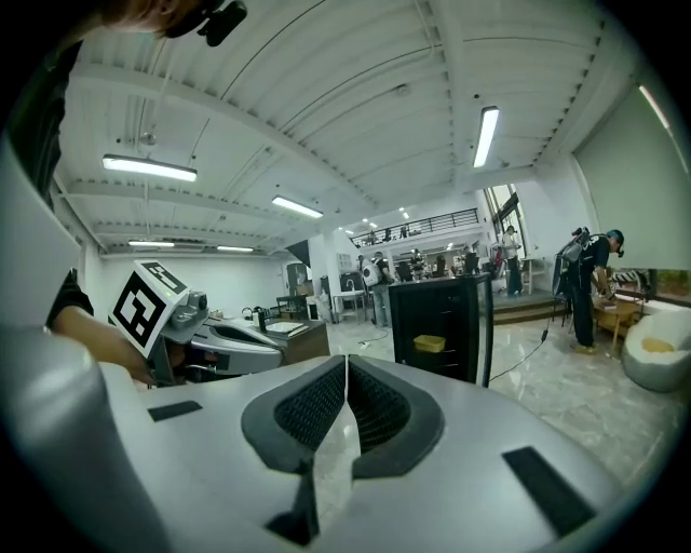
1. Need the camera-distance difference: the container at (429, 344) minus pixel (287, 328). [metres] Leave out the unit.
-0.55
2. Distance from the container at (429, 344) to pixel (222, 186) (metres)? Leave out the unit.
3.33
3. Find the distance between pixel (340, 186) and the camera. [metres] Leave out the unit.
2.59
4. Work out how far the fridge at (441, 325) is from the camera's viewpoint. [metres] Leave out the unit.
0.82
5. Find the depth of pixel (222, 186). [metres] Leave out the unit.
2.09
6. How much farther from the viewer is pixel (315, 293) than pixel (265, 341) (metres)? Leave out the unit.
4.65
